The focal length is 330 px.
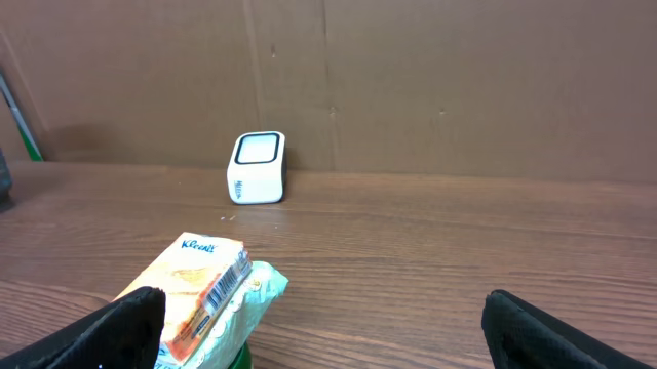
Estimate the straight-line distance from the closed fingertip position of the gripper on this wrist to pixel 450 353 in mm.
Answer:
243

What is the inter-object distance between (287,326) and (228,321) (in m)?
0.14

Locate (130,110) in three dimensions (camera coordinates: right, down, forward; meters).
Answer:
(-0.437, -0.164, 0.743)

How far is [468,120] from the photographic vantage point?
55.5 centimetres

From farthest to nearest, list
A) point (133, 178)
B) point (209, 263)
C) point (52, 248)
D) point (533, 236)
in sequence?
point (133, 178), point (52, 248), point (533, 236), point (209, 263)

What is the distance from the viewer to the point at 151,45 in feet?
2.16

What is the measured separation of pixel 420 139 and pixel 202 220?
0.39 metres

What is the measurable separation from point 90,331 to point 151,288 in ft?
0.08

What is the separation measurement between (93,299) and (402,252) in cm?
36.3

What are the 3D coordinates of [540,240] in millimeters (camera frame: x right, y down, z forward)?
(269, 72, 414)

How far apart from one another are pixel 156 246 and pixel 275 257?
0.18 m

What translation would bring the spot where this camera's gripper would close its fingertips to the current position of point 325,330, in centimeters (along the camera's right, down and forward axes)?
(0.1, 10.5, 21.9)

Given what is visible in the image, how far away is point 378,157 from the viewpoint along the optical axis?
24.70 inches

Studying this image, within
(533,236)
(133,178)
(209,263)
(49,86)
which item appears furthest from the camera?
(49,86)

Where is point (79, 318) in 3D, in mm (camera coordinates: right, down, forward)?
(-261, 144, 350)

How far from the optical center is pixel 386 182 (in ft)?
1.96

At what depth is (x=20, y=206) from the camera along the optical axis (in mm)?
618

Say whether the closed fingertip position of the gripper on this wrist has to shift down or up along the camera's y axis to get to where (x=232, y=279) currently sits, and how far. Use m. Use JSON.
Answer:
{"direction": "down", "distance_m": 0.024}

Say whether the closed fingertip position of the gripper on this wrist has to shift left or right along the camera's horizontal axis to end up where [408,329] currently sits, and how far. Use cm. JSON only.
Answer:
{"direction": "right", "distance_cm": 7.7}

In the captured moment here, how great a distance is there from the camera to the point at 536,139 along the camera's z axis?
540mm

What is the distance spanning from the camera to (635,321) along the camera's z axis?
0.30 m

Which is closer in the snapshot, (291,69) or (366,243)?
(366,243)

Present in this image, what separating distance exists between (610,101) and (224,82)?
0.64m

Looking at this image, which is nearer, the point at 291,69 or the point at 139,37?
the point at 291,69

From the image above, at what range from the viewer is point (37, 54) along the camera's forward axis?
75.3 centimetres

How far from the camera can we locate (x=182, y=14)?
0.61 metres

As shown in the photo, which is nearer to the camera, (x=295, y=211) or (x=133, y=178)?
(x=295, y=211)
